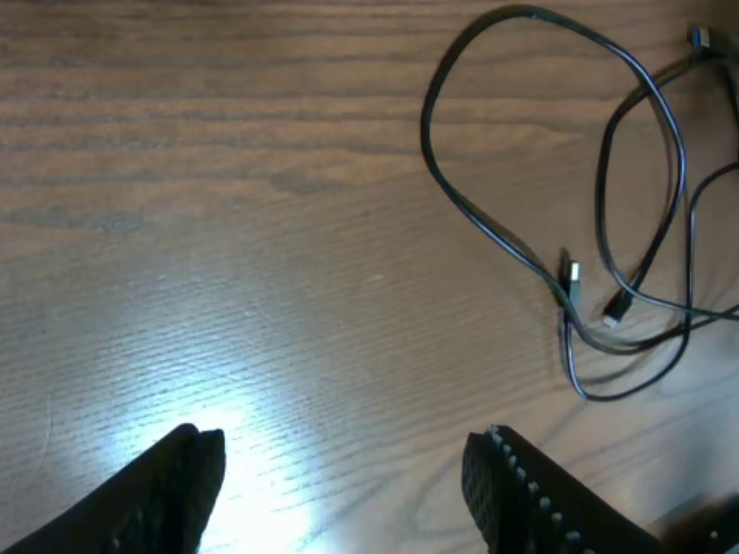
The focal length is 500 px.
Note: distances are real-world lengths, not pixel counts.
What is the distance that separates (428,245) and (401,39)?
0.111m

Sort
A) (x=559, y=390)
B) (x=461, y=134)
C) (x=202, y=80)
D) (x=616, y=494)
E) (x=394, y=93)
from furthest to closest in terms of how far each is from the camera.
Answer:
1. (x=616, y=494)
2. (x=559, y=390)
3. (x=461, y=134)
4. (x=394, y=93)
5. (x=202, y=80)

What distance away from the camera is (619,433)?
1.331ft

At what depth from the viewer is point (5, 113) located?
0.626 feet

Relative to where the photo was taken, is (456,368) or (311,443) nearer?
(311,443)

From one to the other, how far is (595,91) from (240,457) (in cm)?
30.8

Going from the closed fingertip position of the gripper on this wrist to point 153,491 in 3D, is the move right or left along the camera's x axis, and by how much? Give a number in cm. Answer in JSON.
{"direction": "left", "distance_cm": 2.6}

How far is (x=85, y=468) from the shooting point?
230mm

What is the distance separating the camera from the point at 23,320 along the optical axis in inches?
8.16

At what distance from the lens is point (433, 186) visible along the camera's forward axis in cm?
28.5

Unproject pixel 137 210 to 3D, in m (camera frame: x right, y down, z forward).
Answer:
(-0.104, -0.030, 0.219)

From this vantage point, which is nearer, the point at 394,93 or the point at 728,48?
the point at 394,93

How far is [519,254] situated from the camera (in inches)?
12.60

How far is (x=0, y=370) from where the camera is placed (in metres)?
0.207

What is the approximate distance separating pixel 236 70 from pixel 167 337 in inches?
5.11

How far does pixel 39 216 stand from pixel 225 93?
0.097m

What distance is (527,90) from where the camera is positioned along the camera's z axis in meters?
0.300

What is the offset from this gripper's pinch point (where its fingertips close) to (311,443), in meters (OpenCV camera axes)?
(-0.028, 0.061, 0.187)

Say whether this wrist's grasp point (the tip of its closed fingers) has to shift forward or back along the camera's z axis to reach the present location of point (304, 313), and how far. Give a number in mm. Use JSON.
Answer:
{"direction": "forward", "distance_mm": 170}

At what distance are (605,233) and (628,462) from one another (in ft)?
0.660

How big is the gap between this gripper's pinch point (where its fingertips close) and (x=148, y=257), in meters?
0.167

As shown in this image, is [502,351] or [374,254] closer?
[374,254]

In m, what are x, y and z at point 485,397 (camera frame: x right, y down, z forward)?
(0.076, 0.080, 0.334)

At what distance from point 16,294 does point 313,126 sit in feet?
0.503

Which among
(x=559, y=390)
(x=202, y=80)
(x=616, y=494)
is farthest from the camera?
(x=616, y=494)

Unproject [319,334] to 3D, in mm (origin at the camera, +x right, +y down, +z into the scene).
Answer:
(-27, 31, 271)

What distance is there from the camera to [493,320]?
1.063 ft
